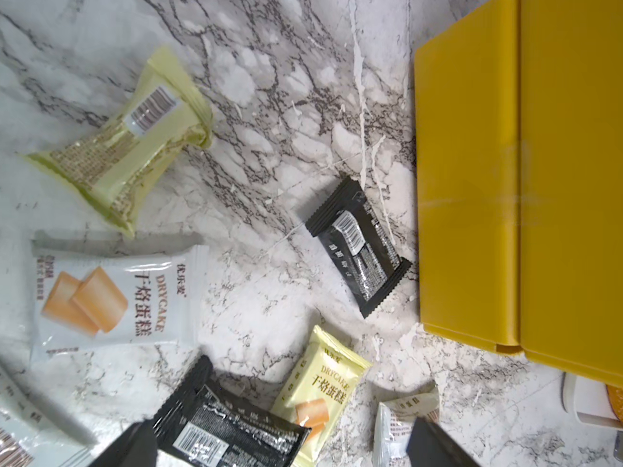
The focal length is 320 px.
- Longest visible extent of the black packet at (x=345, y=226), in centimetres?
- It's 7.9 centimetres long.
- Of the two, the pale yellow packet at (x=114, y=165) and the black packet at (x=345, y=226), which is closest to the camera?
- Closer: the pale yellow packet
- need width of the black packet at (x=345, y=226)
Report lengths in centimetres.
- I'd put it at 3.9 centimetres.
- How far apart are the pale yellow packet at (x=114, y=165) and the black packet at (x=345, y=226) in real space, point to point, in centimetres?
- It's about 13.2 centimetres.
